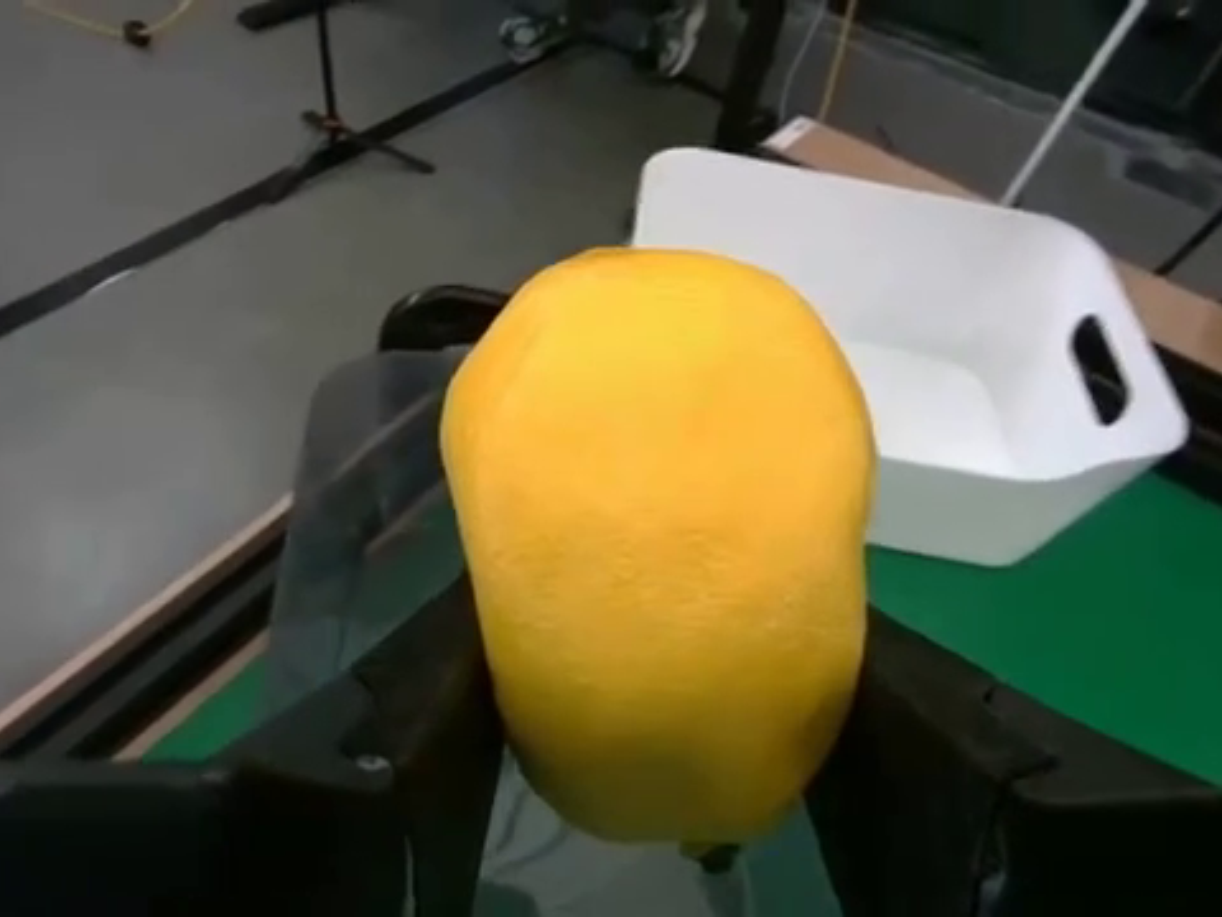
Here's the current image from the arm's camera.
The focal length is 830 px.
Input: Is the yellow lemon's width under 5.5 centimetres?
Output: yes
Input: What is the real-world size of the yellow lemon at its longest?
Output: around 6.1 centimetres
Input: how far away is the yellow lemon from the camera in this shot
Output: around 7.3 centimetres
